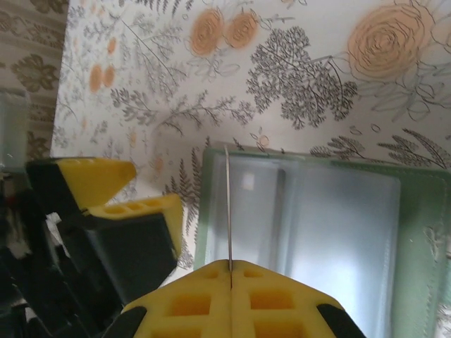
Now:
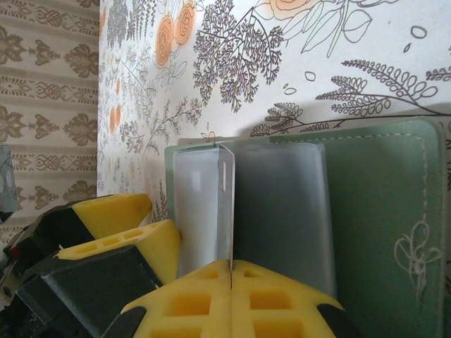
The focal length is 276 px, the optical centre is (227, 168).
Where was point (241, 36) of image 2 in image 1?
[313, 73]
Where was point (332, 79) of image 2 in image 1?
[393, 136]
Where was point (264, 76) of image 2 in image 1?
[333, 113]
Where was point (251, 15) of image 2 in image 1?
[328, 62]
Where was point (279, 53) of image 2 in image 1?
[351, 102]
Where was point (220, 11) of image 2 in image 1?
[292, 41]
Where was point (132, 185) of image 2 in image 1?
[129, 154]
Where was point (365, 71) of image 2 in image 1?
[418, 140]
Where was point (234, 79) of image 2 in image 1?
[299, 104]
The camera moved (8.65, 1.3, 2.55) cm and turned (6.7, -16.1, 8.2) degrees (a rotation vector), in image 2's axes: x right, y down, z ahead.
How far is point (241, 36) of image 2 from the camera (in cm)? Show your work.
Match in image 1: (313, 73)
Lens distortion: small
Without the rotation = (313, 73) rotated by (-6.7, 16.1, -8.2) degrees = (389, 80)
Parallax in x = 389 - 241 = 148 px
Pixels from centre = 389 - 227 = 162 px
Depth = (focal length * move right - pixels from centre * move ahead) / parallax = (276 * 8.65 - 162 * 2.55) / 148 = (2387.4 - 413.1) / 148 = 1974.3 / 148 = 13.3 cm
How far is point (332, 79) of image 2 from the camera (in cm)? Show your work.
Match in image 1: (393, 136)
Lens distortion: small
Without the rotation = (393, 136) rotated by (-6.7, 16.1, -8.2) degrees = (514, 129)
Parallax in x = 514 - 332 = 182 px
Pixels from centre = 514 - 227 = 287 px
Depth = (focal length * move right - pixels from centre * move ahead) / parallax = (276 * 8.65 - 287 * 2.55) / 182 = (2387.4 - 731.85) / 182 = 1655.55 / 182 = 9.1 cm
